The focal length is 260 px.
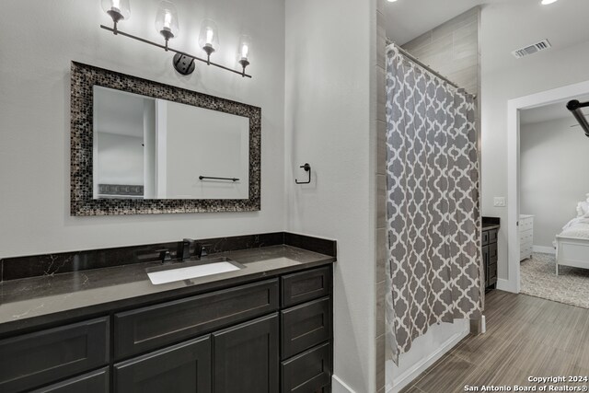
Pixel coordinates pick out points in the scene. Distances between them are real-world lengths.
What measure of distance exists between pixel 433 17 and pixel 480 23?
1.59ft

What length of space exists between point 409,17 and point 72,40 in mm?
2763

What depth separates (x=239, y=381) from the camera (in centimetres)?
129

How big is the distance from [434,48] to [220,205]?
9.07 feet

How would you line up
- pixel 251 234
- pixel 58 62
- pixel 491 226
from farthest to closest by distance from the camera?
pixel 491 226, pixel 251 234, pixel 58 62

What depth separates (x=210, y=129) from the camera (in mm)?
1797

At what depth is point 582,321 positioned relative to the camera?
259cm

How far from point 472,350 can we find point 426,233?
116 cm

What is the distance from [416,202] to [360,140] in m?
0.62

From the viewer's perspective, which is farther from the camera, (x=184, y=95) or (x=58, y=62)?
(x=184, y=95)

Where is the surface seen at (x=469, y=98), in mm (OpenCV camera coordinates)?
(1536, -855, 2312)

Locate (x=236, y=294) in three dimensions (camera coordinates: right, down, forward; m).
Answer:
(-0.29, 0.48, 1.29)

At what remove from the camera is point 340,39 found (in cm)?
165

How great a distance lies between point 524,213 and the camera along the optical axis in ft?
20.3

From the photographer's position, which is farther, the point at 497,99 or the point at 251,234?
the point at 497,99

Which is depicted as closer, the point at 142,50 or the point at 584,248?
the point at 142,50

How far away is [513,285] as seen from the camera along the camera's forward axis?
3.36 m

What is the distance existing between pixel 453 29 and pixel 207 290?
10.6ft

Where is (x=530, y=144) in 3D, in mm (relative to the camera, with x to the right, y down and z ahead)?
(5339, -1166, 5969)

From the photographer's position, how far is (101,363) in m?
0.98

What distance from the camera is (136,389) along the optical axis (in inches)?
41.3

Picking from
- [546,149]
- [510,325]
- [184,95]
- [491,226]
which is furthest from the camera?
[546,149]

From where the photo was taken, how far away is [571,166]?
5430 millimetres
